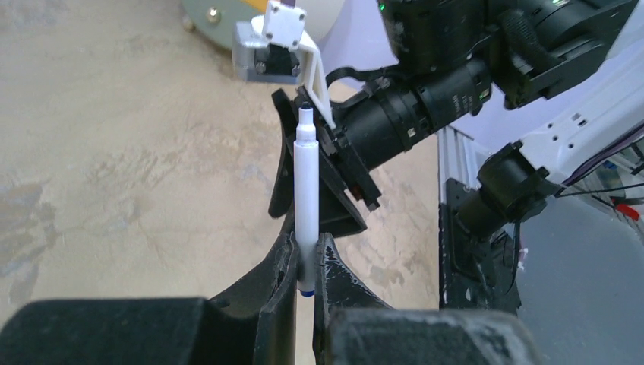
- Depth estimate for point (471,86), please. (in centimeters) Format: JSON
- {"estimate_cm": 21.8}
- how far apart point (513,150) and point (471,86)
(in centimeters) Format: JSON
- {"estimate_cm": 24.5}
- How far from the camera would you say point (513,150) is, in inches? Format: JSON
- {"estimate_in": 16.4}
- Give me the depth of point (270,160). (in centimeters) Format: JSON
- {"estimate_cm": 44.2}
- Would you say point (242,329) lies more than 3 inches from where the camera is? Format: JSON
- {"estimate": false}
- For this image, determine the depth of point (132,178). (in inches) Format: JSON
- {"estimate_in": 13.4}
